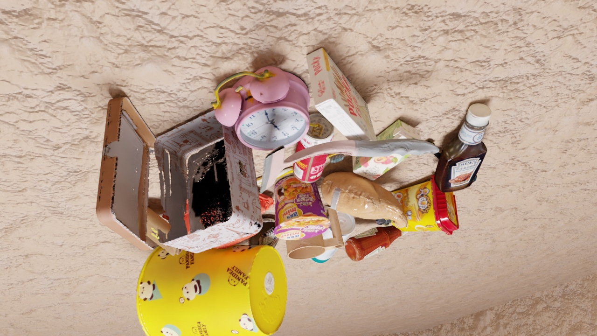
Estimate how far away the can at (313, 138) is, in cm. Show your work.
Edge pixels: (320, 113), (303, 181)
Physical size across the view: about 11.5 cm
Size in pixels = sqrt((320 - 303)^2 + (181 - 113)^2) = 70 px
Focal length: about 430 px
Distance = focal length * physical size / size in pixels = 430 * 11.5 / 70 = 70.6 cm
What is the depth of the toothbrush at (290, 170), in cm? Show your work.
Edge pixels: (256, 181), (344, 155)
Physical size across the view: about 16.9 cm
Size in pixels = sqrt((344 - 256)^2 + (181 - 155)^2) = 92 px
Distance = focal length * physical size / size in pixels = 430 * 16.9 / 92 = 79.0 cm
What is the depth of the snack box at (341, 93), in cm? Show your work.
Edge pixels: (307, 54), (373, 140)
Physical size across the view: about 14.8 cm
Size in pixels = sqrt((373 - 307)^2 + (140 - 54)^2) = 108 px
Distance = focal length * physical size / size in pixels = 430 * 14.8 / 108 = 58.9 cm
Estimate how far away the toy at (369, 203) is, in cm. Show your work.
Edge pixels: (320, 188), (406, 219)
Physical size across the view: about 18.0 cm
Size in pixels = sqrt((406 - 320)^2 + (219 - 188)^2) = 91 px
Distance = focal length * physical size / size in pixels = 430 * 18.0 / 91 = 85.1 cm
